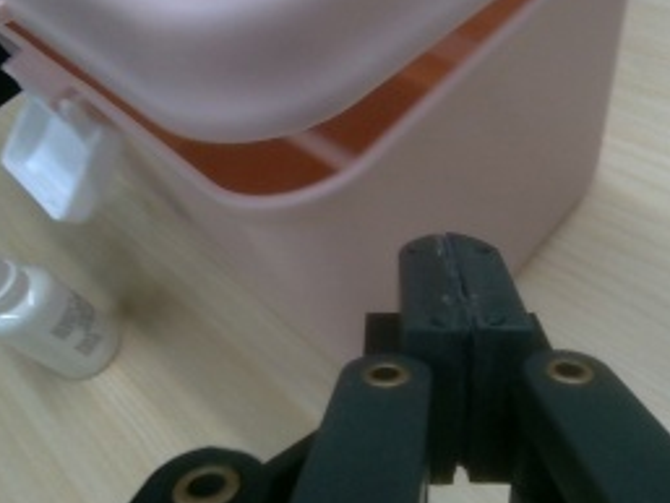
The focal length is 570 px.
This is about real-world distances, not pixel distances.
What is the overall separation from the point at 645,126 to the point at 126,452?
0.272 meters

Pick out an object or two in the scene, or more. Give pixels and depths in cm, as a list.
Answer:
- lid (235,19): 8.4 cm

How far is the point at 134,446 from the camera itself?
239 millimetres

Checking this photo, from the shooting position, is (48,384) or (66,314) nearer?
(66,314)

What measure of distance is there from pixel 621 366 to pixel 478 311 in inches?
6.12

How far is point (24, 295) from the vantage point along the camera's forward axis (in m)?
0.226

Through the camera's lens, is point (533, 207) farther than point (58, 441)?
No

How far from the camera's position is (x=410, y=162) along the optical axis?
0.125 metres

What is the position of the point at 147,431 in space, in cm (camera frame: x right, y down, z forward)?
(-7.6, 7.4, 24.2)

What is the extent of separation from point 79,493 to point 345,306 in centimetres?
15.5

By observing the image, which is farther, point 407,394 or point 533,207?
point 533,207

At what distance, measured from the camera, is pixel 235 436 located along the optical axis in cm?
22.9

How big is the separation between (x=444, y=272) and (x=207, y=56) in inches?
1.94

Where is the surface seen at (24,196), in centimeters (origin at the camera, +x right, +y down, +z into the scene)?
(-17.9, -3.2, 34.8)

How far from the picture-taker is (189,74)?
91 mm

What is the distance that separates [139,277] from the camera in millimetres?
289

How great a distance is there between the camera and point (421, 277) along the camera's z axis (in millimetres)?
89

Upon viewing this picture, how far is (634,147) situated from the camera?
9.89 inches
